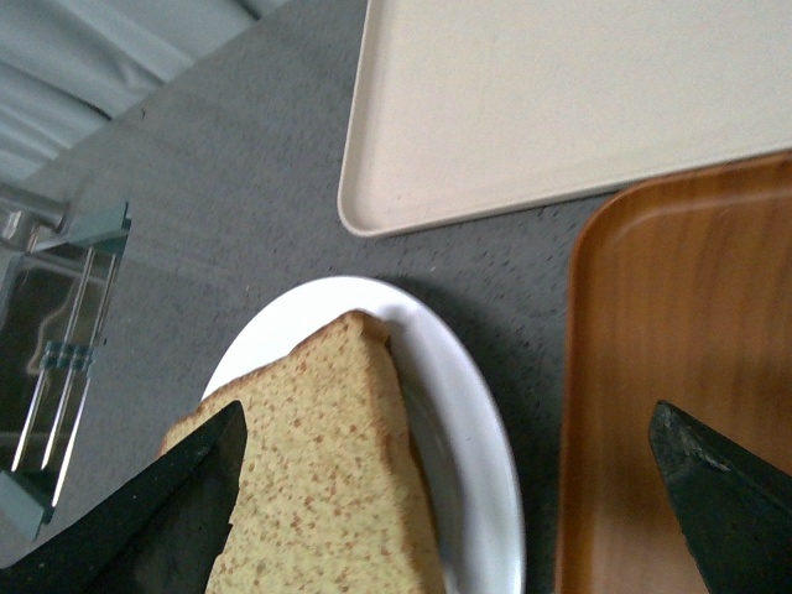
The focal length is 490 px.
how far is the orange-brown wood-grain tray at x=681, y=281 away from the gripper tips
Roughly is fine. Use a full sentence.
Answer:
The straight-line distance between the gripper tips and the orange-brown wood-grain tray at x=681, y=281 is 12 cm.
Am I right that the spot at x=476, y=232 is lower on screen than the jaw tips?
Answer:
No.
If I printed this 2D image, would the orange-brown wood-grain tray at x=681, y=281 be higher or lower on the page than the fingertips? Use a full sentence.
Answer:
In the 2D image, the orange-brown wood-grain tray at x=681, y=281 appears higher than the fingertips.
